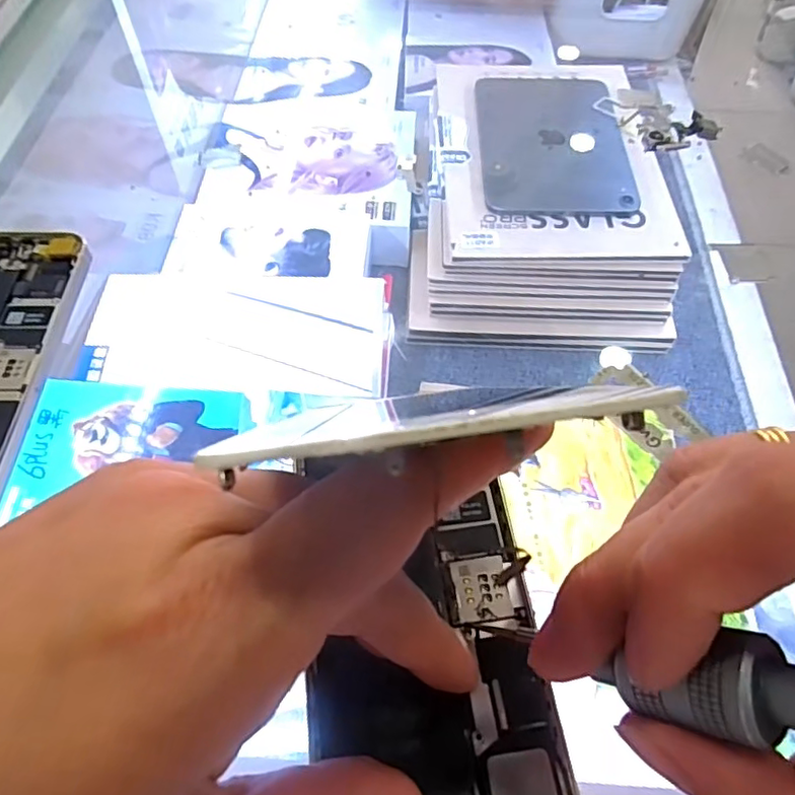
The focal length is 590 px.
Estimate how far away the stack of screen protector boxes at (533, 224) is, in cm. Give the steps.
Edges: (553, 65), (553, 346)
True size ≈ 27.7 cm
Size in pixels = 346 − 65 = 281 px
Distance = focal length × true size / size in pixels = 590 × 27.7 / 281 = 58.2 cm
